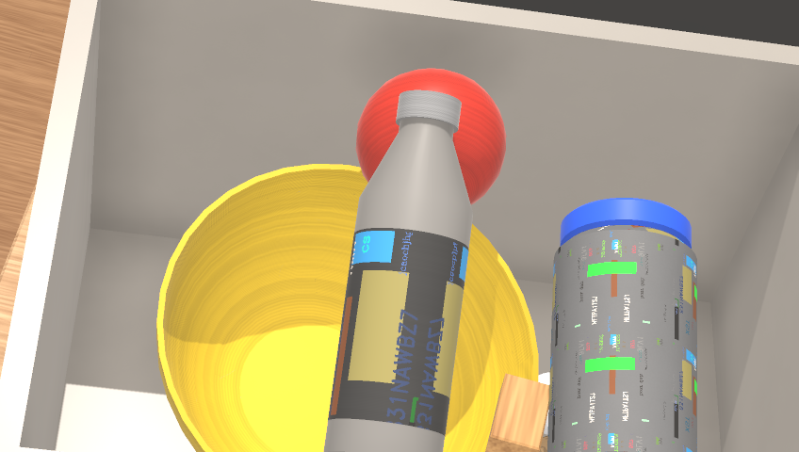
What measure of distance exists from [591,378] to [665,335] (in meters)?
0.042

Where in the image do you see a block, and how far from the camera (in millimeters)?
(519,416), 969 millimeters

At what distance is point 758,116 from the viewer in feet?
3.496

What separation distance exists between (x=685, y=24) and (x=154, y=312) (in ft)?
2.404

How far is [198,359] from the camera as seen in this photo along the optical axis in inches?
40.03

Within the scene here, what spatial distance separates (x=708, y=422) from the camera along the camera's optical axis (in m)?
1.153

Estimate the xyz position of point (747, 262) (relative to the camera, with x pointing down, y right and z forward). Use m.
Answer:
(0.021, 0.198, 1.135)

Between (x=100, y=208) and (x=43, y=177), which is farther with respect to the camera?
(x=100, y=208)

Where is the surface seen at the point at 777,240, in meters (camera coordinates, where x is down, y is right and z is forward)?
(0.008, 0.205, 1.082)

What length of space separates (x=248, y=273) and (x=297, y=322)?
0.130 feet

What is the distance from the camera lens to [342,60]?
1.042 meters

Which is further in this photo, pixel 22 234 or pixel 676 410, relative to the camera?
pixel 22 234

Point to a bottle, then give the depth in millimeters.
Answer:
(404, 289), 904 millimeters

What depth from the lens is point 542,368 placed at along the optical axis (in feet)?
3.799

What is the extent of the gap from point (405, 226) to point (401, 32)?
5.91 inches

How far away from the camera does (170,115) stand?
3.553 ft

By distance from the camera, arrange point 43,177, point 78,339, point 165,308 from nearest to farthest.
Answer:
point 43,177 < point 165,308 < point 78,339

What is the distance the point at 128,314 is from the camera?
1137 mm

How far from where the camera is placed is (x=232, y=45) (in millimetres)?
1036
